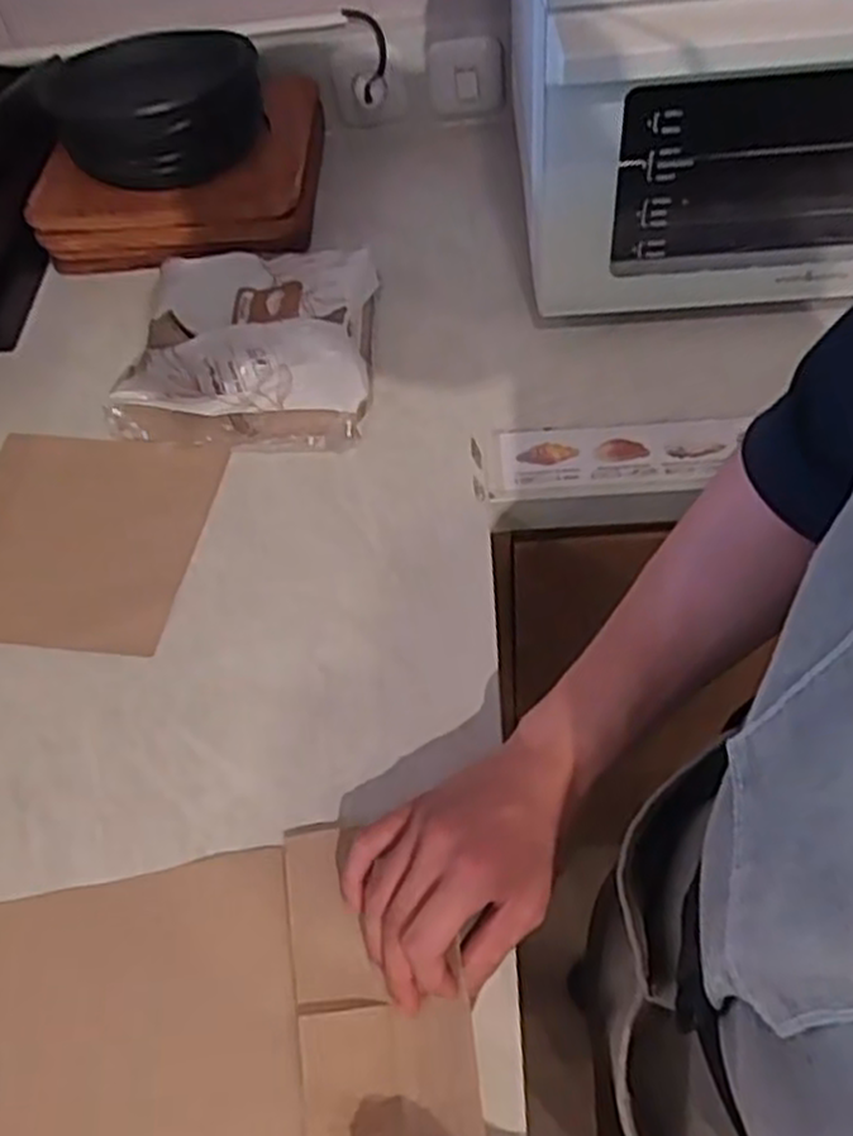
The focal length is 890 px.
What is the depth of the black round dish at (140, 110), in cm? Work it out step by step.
Opposite edges: (46, 108), (263, 108)
Real size ≈ 21.3 cm
Apparent size = 263 - 46 = 217 px
Distance from the camera = focal length · real size / apparent size = 890 · 21.3 / 217 = 87.4 cm
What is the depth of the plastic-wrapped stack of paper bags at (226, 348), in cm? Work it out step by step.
Opposite edges: (108, 398), (370, 396)
Real size ≈ 22.9 cm
Apparent size = √((370 - 108)² + (398 - 396)²) = 262 px
Distance from the camera = focal length · real size / apparent size = 890 · 22.9 / 262 = 77.8 cm
